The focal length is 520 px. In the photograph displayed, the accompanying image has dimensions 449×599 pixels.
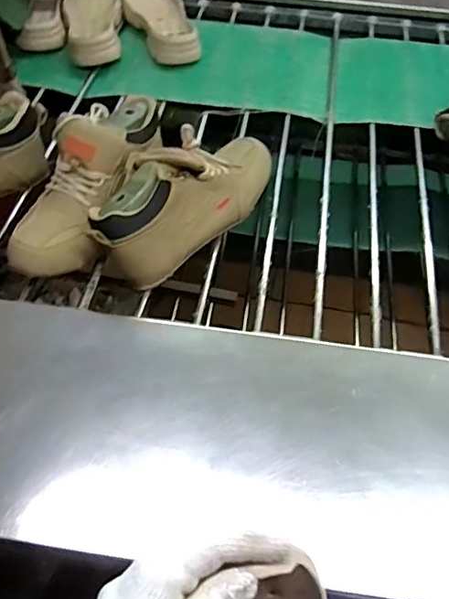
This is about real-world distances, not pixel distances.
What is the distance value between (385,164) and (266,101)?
48.9cm

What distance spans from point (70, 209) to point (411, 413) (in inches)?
17.34

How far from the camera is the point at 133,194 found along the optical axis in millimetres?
588

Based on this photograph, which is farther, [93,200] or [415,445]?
[93,200]

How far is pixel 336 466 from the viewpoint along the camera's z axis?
18.75 inches

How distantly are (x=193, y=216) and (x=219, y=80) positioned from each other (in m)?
0.401

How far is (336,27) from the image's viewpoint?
1.021 metres

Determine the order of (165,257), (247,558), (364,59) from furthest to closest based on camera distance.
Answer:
(364,59), (165,257), (247,558)

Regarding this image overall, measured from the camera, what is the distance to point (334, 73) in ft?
3.003

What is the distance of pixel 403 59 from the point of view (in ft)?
3.128

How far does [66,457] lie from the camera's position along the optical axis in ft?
1.566

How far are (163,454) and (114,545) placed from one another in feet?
0.275

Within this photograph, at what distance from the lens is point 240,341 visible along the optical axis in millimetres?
556

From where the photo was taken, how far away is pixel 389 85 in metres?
0.902

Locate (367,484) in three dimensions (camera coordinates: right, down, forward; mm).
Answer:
(128, 166, 470)

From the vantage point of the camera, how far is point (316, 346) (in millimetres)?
559

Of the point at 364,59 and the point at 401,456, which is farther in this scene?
the point at 364,59

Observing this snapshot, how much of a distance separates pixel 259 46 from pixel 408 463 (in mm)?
796

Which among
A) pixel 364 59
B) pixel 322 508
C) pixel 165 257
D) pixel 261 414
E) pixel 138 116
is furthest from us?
pixel 364 59

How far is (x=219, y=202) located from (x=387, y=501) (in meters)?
0.380

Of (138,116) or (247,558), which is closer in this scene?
(247,558)

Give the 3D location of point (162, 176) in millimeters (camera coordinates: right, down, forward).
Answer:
(-71, -140, 593)

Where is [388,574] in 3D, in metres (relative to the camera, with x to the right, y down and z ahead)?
(0.133, 0.224, 0.426)
